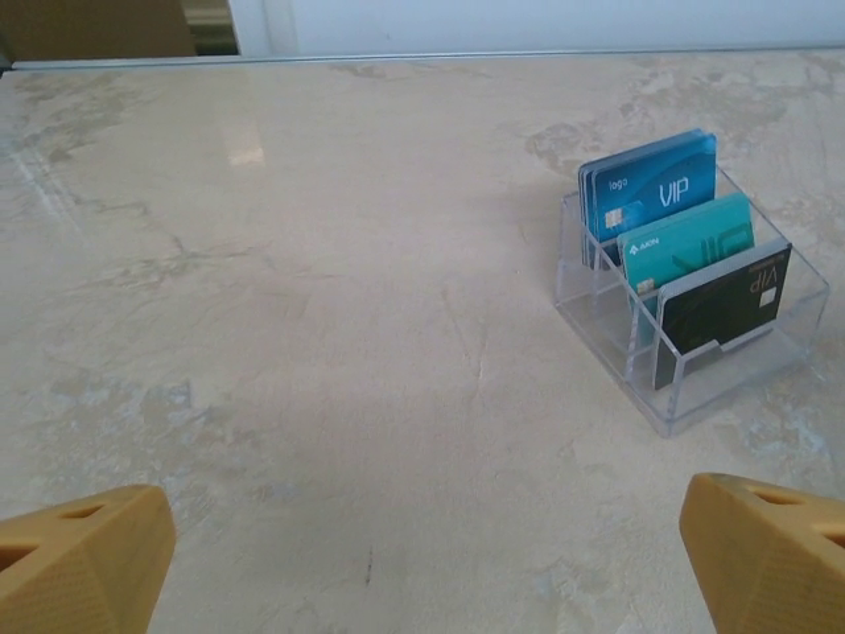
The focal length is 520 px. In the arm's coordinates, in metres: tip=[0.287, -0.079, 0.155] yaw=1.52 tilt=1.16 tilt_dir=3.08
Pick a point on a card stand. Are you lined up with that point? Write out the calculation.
Card stand: at (597, 300)
Going straight down, the gripper lands at: (407, 631)
Offset right in the image ~ 0.099 m
Offset up in the image ~ 0.150 m
Image right, in the arm's axes = (cos(yaw), sin(yaw)) = (cos(1.52), sin(1.52)) = (0.051, 0.999)
Image up, in the arm's axes = (-sin(yaw), cos(yaw)) = (-0.999, 0.051)
Move = offset right * image right + offset up * image up = 0.099 * (0.051, 0.999) + 0.150 * (-0.999, 0.051) = (-0.145, 0.107) m
Target = tip + move = (0.287, -0.079) + (-0.145, 0.107) = (0.142, 0.028) m
Length of the move = sqrt((-0.145)**2 + 0.107**2) = 0.180 m
Lined up (within 0.02 m)? 0.180 >= 0.02, so no
